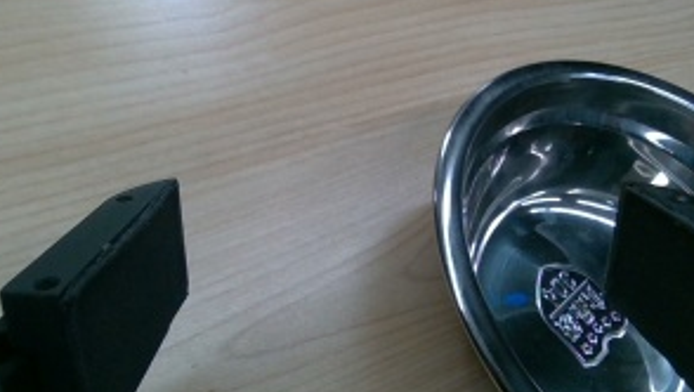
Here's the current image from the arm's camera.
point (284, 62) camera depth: 7.8 in
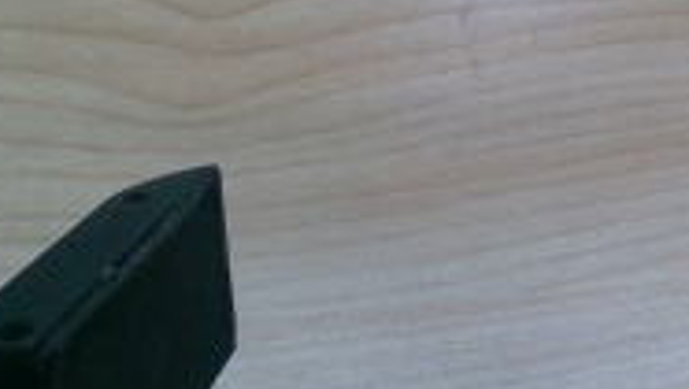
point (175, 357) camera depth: 3.4 in
